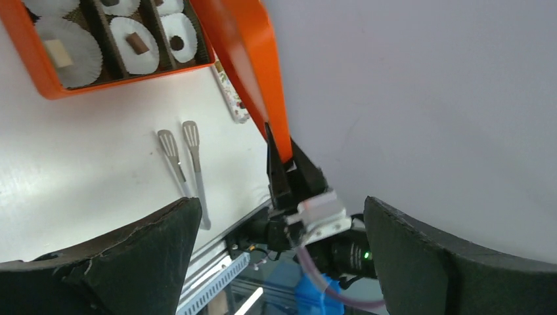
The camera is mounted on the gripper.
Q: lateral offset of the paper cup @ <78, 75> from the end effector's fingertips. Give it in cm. left 30.8
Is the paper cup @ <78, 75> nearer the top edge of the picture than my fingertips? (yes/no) yes
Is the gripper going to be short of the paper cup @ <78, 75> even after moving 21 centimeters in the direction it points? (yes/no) yes
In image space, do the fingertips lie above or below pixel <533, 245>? above
